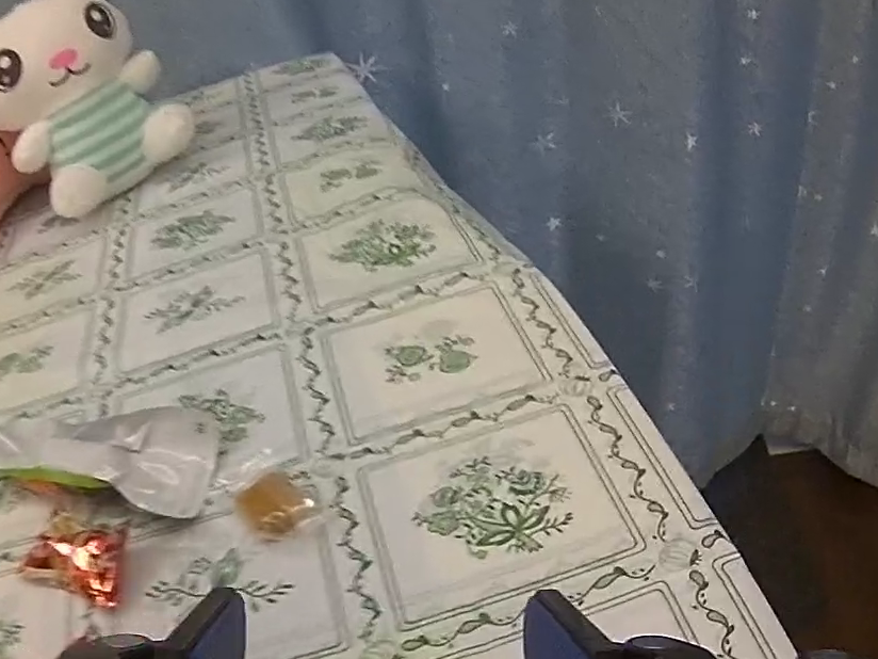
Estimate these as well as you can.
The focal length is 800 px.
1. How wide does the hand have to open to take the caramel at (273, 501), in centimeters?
It measures about 2.5 cm.
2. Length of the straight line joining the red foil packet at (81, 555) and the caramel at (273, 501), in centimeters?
About 7.5 cm.
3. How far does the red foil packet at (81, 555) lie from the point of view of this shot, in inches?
Close to 11.0 in.
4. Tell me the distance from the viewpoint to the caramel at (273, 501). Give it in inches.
Somewhere near 11.4 in.
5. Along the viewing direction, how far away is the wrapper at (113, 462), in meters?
Roughly 0.305 m from the viewpoint.
